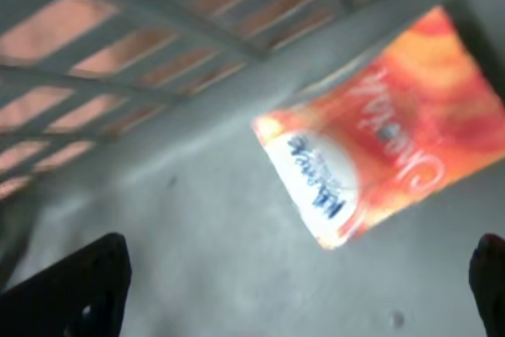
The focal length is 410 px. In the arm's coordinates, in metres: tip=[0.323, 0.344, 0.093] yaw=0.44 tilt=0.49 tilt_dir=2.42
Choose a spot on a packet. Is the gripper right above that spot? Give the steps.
Packet: at (372, 145)
Going straight down, the gripper lands at: (320, 213)
Offset right in the image ≈ 0.016 m
Offset up in the image ≈ 0.023 m
Image right, in the arm's axes = (cos(yaw), sin(yaw)) = (cos(0.44), sin(0.44)) = (0.905, 0.426)
Image up, in the arm's axes = (-sin(yaw), cos(yaw)) = (-0.426, 0.905)
Move = offset right · image right + offset up · image up = 0.016 · (0.905, 0.426) + 0.023 · (-0.426, 0.905) = (0.005, 0.028) m
Goal = tip + move = (0.323, 0.344) + (0.005, 0.028) = (0.328, 0.372) m
Length of the move = √(0.005² + 0.028²) = 0.028 m
Lined up (within 0.02 m)? 0.028 ≥ 0.02, so no
